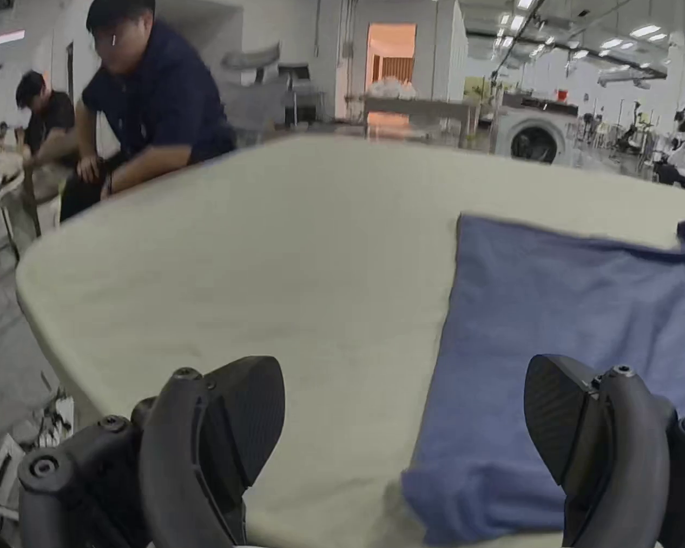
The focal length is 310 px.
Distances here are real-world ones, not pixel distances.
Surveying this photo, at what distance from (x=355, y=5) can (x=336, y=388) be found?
7834mm

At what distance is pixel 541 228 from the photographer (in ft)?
1.435

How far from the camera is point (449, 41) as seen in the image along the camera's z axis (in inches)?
194.86

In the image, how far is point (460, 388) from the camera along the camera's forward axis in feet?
0.736

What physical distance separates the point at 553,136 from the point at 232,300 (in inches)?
88.58

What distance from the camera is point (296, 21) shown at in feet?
16.162

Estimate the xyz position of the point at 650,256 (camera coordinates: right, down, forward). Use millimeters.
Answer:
(493, -3, 324)

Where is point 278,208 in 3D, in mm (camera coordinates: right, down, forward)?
(-114, -111, 526)

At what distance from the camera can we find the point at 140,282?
0.338 meters

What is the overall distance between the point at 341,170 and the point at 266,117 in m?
0.761

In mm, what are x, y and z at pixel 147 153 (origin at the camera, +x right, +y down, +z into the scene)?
(-590, -313, 751)

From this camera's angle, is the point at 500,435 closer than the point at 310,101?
Yes

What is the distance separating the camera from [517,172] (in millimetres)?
757

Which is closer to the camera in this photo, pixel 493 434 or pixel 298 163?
pixel 493 434

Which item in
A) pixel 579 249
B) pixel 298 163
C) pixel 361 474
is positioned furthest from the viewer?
pixel 298 163

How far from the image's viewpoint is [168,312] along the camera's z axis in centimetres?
30.0

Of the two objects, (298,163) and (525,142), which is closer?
(298,163)

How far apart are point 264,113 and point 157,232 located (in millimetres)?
1048

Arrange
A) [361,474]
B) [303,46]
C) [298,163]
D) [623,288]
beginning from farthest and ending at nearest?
1. [303,46]
2. [298,163]
3. [623,288]
4. [361,474]

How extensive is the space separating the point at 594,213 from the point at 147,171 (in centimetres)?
116.8

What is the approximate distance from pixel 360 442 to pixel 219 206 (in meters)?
0.472

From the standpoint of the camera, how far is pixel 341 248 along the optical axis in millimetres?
410

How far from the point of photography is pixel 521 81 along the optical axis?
584.9 centimetres
